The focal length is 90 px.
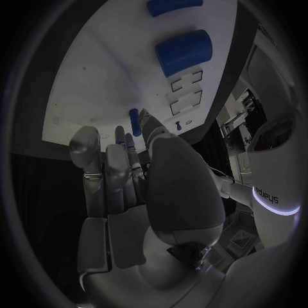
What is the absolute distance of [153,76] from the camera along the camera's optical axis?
0.10 metres

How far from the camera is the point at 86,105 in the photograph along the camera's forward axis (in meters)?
0.10

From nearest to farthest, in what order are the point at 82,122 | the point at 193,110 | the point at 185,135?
1. the point at 82,122
2. the point at 193,110
3. the point at 185,135

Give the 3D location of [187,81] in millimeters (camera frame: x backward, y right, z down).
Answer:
(-113, 58, -93)

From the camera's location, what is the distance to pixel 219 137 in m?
1.16

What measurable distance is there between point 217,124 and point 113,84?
1.60m

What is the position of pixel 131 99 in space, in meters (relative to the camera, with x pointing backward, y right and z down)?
(-0.123, -0.032, -0.067)

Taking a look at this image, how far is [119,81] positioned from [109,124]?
0.08 meters

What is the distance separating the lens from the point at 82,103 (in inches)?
3.49

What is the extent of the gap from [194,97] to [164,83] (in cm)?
6.5

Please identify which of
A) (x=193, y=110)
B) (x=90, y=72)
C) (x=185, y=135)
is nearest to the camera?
(x=90, y=72)

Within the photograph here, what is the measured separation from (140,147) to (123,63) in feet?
0.93

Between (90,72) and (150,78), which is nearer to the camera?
(90,72)

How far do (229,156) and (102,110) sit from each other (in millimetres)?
1832

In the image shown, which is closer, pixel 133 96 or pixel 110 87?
pixel 110 87

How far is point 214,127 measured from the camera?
3.924 ft

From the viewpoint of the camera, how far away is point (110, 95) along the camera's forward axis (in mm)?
101

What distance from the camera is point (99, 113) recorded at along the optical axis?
0.12m

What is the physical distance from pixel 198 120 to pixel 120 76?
0.29m

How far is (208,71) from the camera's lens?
0.11 metres

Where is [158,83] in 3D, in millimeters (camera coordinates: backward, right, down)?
(-120, 11, -88)

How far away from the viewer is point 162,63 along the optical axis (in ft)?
0.22

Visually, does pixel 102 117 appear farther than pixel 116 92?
Yes
